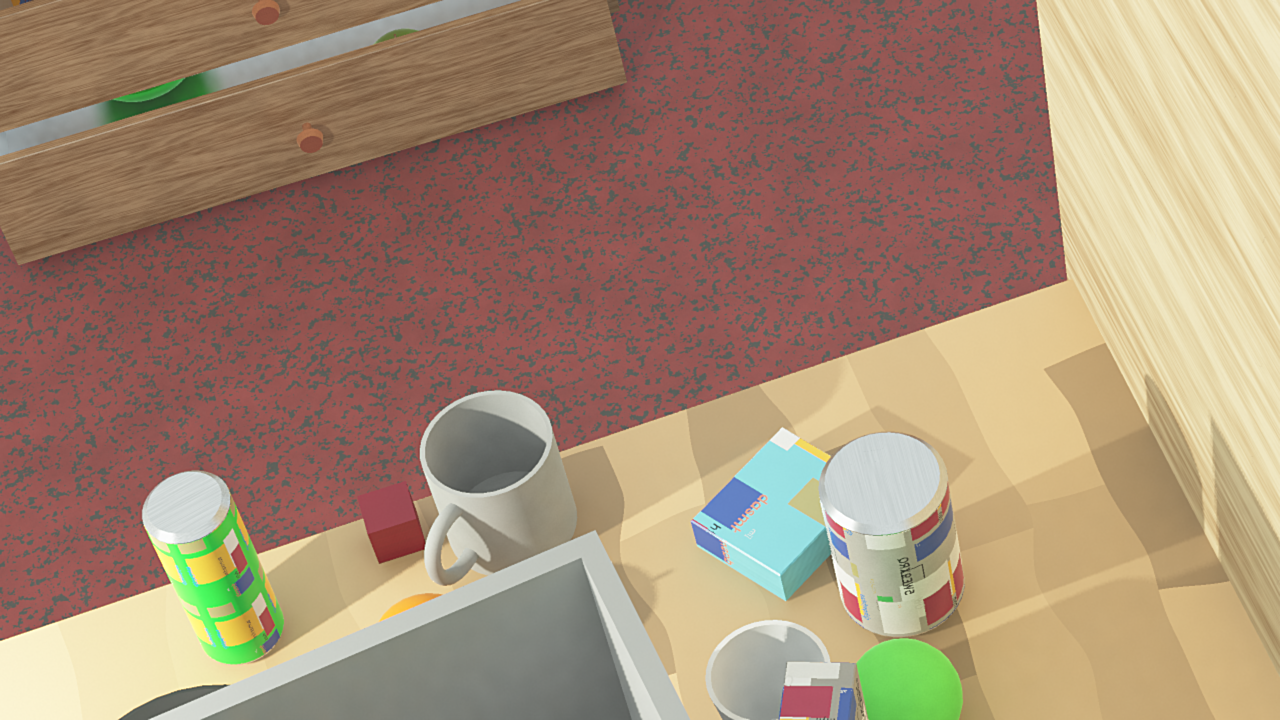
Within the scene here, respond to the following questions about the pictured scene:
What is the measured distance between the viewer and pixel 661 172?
135.84 inches

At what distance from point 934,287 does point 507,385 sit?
1.420ft

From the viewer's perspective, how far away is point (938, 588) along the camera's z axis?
6.346 feet

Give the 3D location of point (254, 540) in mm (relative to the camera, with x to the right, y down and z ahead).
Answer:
(-374, 175, 3232)

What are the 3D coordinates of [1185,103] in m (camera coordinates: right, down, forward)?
(0.274, -0.129, 1.673)

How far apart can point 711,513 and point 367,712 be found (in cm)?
30.9

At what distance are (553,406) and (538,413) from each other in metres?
1.260

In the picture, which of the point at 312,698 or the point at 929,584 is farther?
the point at 929,584

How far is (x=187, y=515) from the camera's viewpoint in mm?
1940

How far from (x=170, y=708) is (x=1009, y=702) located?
49.9 centimetres

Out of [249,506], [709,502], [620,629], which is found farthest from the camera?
[249,506]

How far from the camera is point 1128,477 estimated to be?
2009 mm

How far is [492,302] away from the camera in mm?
3376

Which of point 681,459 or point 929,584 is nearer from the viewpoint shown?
point 929,584

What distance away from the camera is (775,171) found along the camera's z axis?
3424 mm

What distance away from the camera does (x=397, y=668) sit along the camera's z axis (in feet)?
5.803

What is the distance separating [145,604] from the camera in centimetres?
207.5

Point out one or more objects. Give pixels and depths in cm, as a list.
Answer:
- block (392, 522): 204.3 cm
